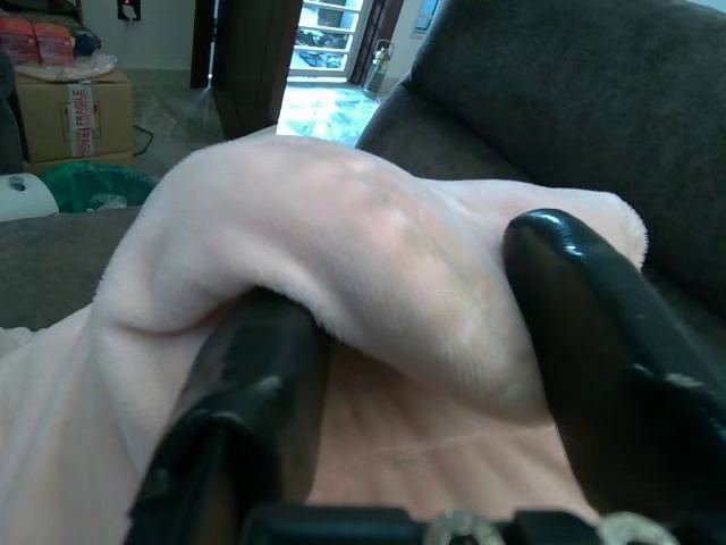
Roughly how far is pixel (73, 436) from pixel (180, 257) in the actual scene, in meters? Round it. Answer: Approx. 0.07m.
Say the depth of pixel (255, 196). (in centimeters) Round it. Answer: Approx. 7cm.
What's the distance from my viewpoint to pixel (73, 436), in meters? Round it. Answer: Approx. 0.11m.
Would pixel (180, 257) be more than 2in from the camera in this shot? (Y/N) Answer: Y.
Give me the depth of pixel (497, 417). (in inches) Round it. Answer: Approx. 3in.
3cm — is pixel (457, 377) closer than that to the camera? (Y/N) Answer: N.
